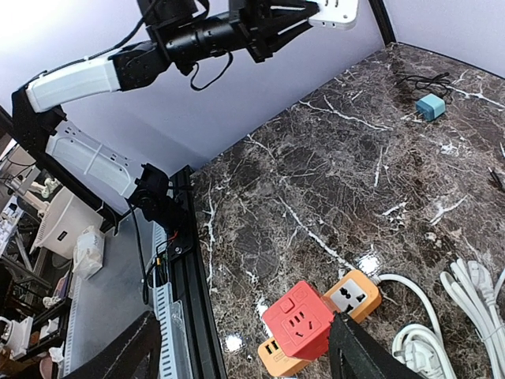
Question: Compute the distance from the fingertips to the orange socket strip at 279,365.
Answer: About 230 millimeters.

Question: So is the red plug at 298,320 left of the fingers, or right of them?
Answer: Right.

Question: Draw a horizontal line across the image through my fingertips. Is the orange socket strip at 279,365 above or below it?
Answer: Below.

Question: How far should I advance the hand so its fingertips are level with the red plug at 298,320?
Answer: About 97 millimeters.

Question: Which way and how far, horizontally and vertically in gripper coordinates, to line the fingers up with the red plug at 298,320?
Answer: Right by 50 millimeters and down by 125 millimeters.

